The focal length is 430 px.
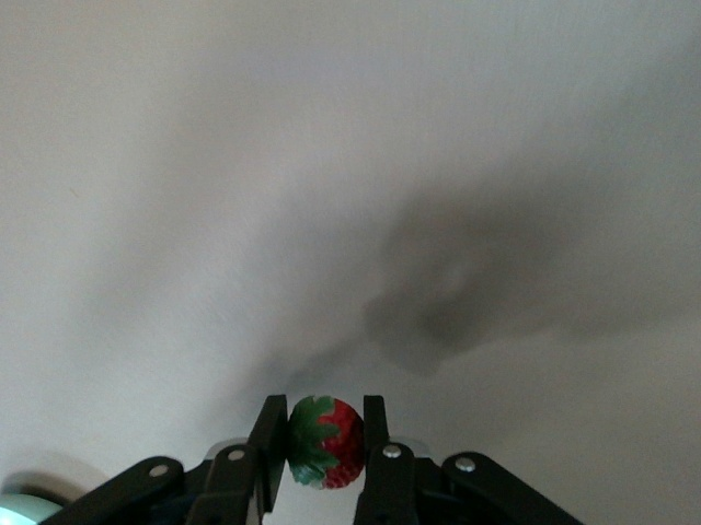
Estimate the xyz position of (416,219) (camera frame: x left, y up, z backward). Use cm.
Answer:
(-2.5, 1.8, -16.9)

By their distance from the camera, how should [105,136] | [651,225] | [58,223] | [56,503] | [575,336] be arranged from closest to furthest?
1. [651,225]
2. [575,336]
3. [105,136]
4. [58,223]
5. [56,503]

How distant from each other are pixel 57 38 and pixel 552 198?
21.9 cm

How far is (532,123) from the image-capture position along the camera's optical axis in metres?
0.144

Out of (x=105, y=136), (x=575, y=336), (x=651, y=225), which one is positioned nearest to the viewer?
(x=651, y=225)

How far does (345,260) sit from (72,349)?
0.655 feet

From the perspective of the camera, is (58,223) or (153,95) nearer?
(153,95)

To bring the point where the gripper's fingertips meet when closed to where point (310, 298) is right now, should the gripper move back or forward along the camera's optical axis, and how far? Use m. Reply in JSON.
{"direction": "forward", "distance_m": 0.035}

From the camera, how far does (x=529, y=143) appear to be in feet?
0.480

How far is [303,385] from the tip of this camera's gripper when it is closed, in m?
0.058

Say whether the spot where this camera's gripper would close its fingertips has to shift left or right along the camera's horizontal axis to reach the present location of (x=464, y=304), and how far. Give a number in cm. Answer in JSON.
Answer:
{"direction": "right", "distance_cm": 5.7}

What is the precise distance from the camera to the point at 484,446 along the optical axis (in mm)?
200

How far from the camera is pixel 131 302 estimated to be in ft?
0.768

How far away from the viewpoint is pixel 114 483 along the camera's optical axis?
10.4 centimetres

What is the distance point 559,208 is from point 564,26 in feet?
0.192

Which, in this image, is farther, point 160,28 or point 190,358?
point 190,358

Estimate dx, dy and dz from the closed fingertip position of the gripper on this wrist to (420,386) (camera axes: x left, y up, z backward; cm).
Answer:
(-4.2, 0.2, -3.5)

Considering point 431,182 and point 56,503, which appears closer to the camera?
point 431,182

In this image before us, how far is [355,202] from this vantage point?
0.572 ft

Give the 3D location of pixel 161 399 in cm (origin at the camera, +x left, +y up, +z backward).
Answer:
(11.8, -8.3, -25.9)

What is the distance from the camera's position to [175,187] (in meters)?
0.197

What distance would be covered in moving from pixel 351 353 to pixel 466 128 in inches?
4.46

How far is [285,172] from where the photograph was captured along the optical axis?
0.587 feet

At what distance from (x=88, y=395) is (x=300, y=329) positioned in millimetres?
177

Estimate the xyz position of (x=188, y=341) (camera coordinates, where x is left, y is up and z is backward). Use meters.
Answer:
(0.090, -0.043, -0.233)

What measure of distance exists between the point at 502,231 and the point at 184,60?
0.146 m

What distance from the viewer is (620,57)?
0.426ft
